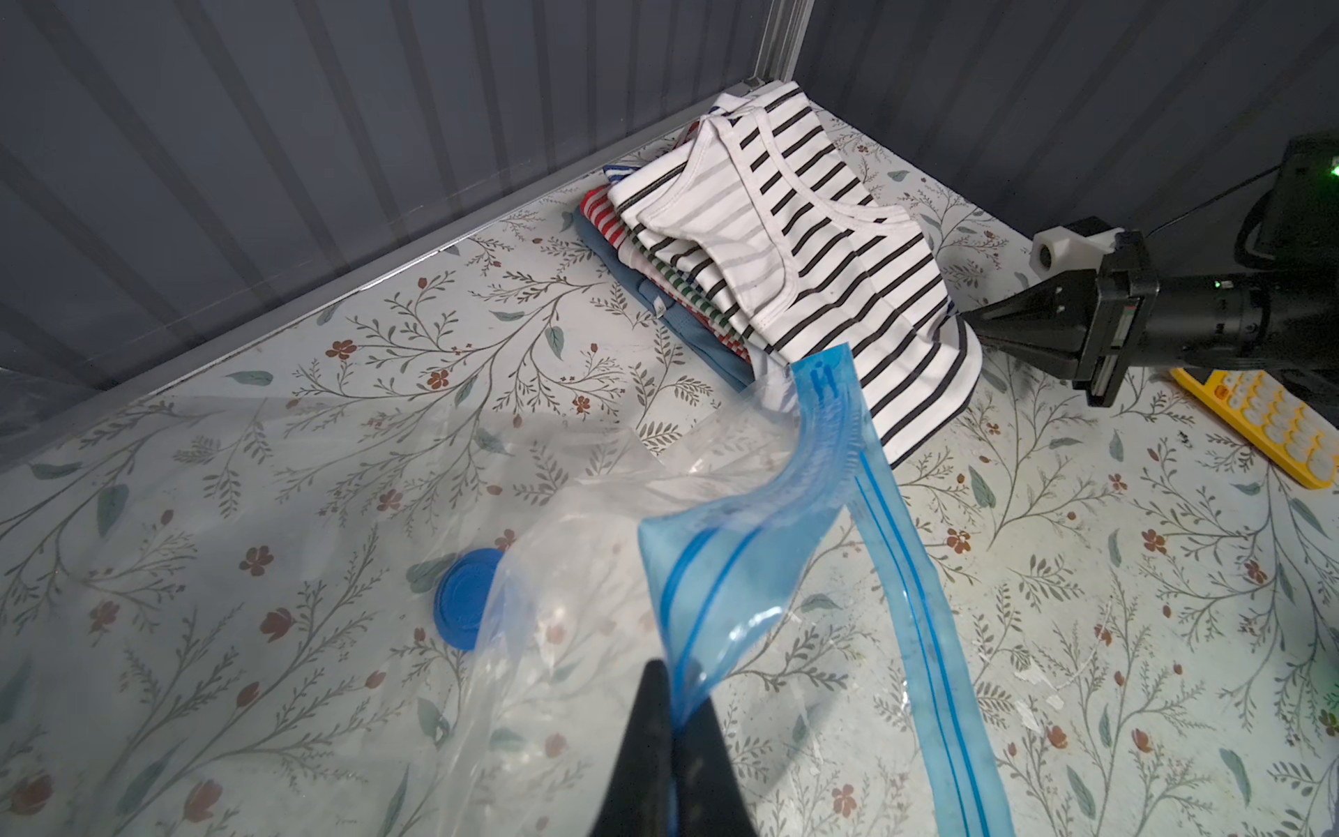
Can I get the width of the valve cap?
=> ~3.1 cm.
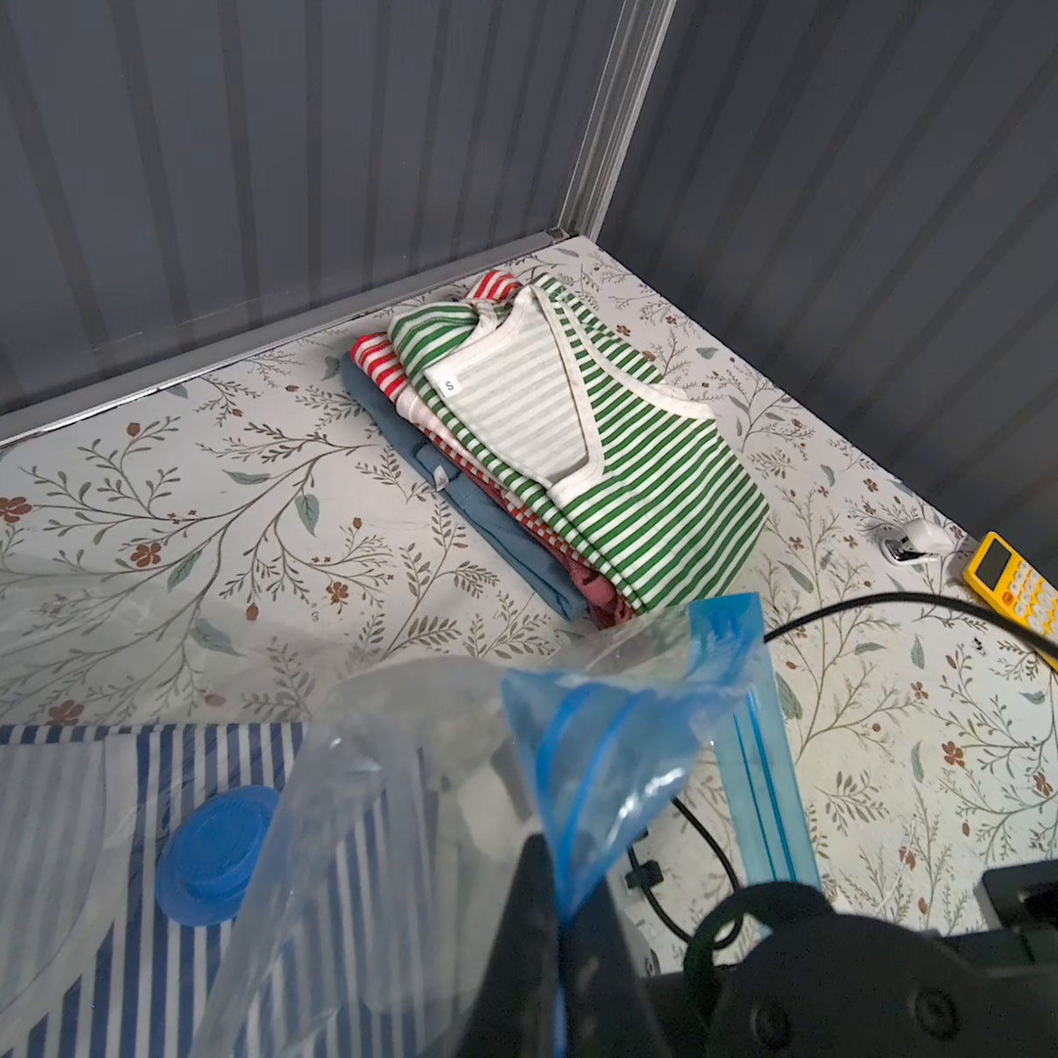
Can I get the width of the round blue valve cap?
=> ~3.9 cm.
